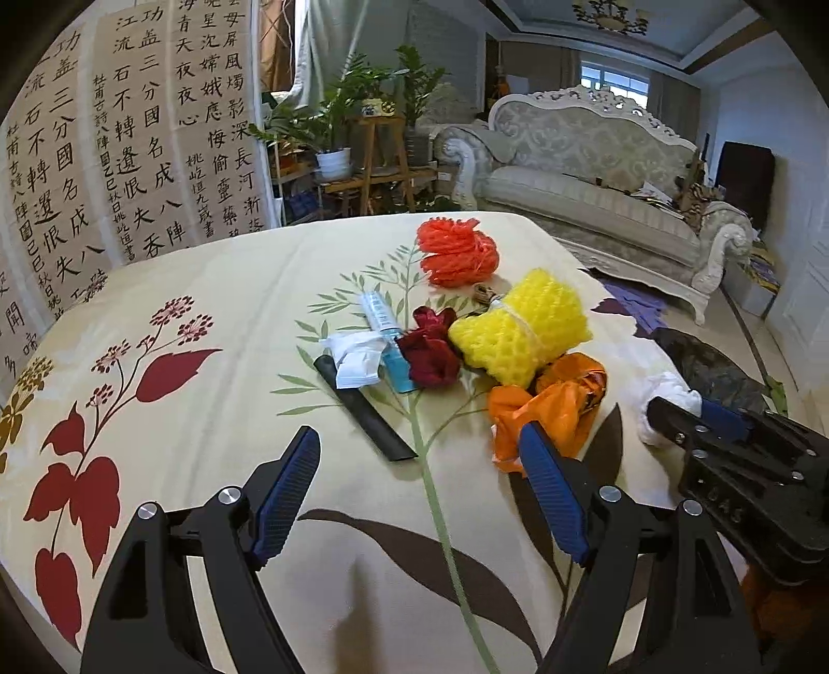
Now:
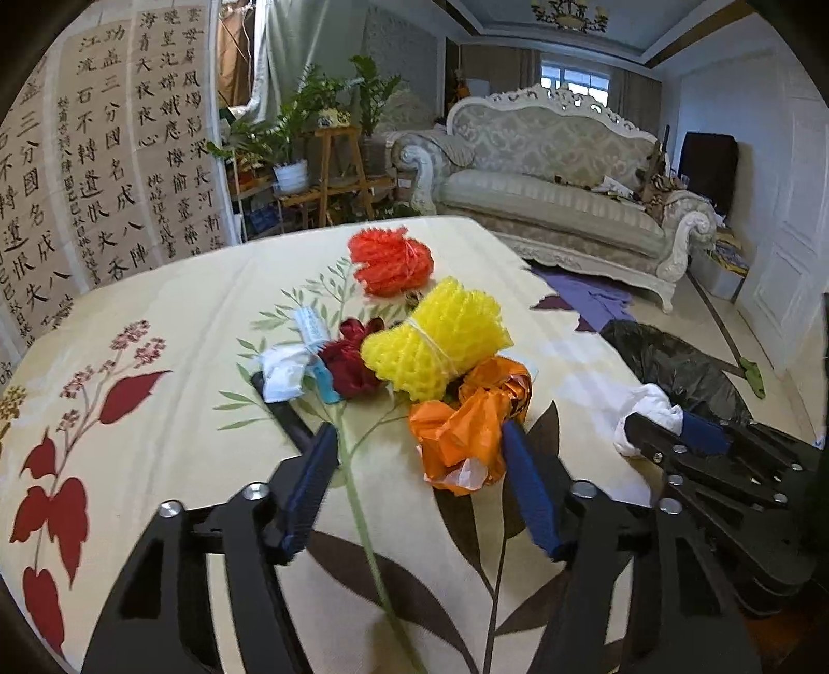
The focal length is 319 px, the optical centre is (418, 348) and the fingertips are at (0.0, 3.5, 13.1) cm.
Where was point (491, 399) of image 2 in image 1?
[572, 388]
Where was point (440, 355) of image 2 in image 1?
[534, 341]
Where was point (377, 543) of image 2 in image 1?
[455, 539]
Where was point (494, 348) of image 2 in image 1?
[577, 341]
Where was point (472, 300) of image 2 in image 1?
[565, 291]
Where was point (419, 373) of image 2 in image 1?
[515, 357]
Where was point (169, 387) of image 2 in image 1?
[218, 367]
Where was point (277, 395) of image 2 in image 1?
[352, 382]
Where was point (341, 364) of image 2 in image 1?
[422, 352]
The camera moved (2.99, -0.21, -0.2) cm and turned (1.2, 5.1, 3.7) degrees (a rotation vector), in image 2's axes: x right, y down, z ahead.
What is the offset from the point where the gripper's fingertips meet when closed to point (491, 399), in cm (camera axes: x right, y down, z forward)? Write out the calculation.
In image 1: (572, 388)
Lens distortion: too large to triangulate
Depth by eye ≈ 12.9 cm
Right of the camera = (x − centre x) × depth / focal length = (491 − 418) × 12.9 / 319 = 3.0 cm
Down from the camera = (y − centre y) × depth / focal length = (399 − 348) × 12.9 / 319 = 2.1 cm
Offset = (right, down, depth) − fingertips = (3.0, 2.1, 12.9) − (0.0, 3.5, 13.1) = (3.0, -1.4, -0.2) cm
Between the fingers? maybe
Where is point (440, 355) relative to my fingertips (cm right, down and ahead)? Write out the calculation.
In image 1: (534, 341)
Lens distortion: too large to triangulate
Depth by eye ≈ 15.4 cm
Right of the camera = (x − centre x) × depth / focal length = (440 − 418) × 15.4 / 319 = 1.1 cm
Down from the camera = (y − centre y) × depth / focal length = (355 − 348) × 15.4 / 319 = 0.3 cm
Offset = (right, down, depth) − fingertips = (1.1, 0.3, 15.4) − (0.0, 3.5, 13.1) = (1.1, -3.2, 2.3) cm
Between the fingers? no
